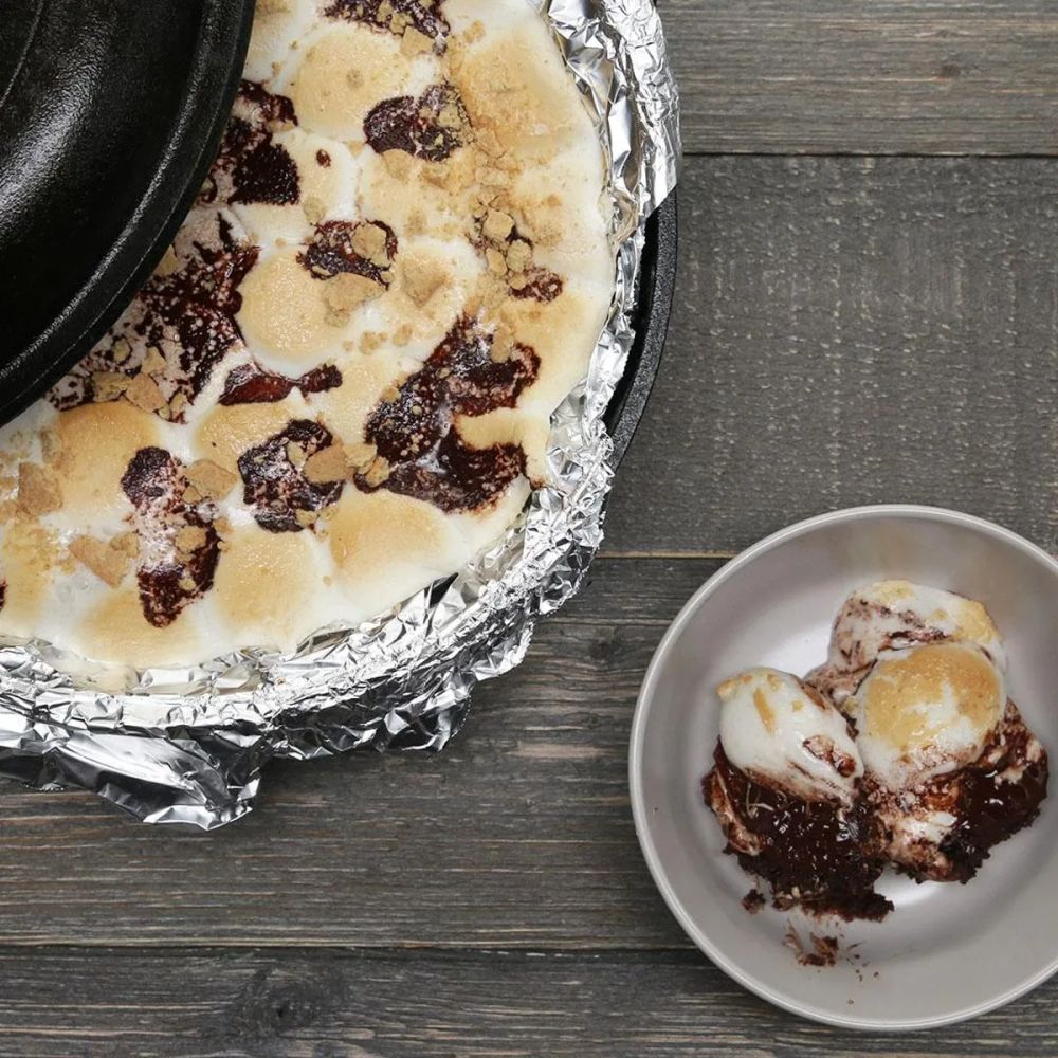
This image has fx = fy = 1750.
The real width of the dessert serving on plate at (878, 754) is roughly 0.094 m.
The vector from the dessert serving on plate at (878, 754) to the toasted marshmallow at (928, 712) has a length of 0.019 m.
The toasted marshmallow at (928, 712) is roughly 0.038 m across.
